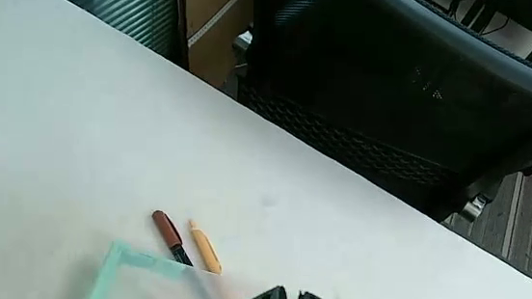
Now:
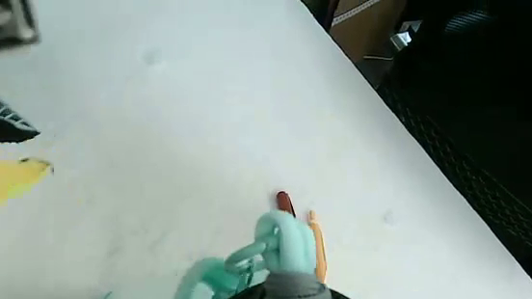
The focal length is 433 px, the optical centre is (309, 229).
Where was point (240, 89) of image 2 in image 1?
[83, 129]
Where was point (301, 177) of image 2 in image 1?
[171, 192]
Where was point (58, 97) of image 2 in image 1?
out of view
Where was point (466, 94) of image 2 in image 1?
[312, 68]
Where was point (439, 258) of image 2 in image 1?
[329, 221]
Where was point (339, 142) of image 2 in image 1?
[200, 148]
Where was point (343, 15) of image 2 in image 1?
[201, 34]
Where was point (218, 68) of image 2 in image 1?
[54, 118]
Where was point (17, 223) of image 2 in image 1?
out of view
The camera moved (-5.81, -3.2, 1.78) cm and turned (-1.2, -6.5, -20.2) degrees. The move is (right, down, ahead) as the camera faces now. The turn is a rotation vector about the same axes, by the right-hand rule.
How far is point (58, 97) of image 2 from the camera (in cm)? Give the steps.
Same point in image 1: out of view, so can't triangulate
Estimated depth ≈ 37.7 cm
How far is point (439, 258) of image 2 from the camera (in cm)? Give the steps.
Same point in image 1: (329, 221)
Lens distortion: small
With the camera's turn undone = (329, 221) rotated by (1.2, 6.5, 20.2) degrees = (381, 228)
Shift in x = 381 - 439 = -58 px
Pixels from centre = 381 - 309 = 72 px
Depth = (focal length * move right - pixels from centre * move ahead) / shift = (433 * (-5.81) - 72 * 1.78) / (-58) = (-2515.73 - 128.16) / (-58) = -2643.89 / (-58) = 45.6 cm
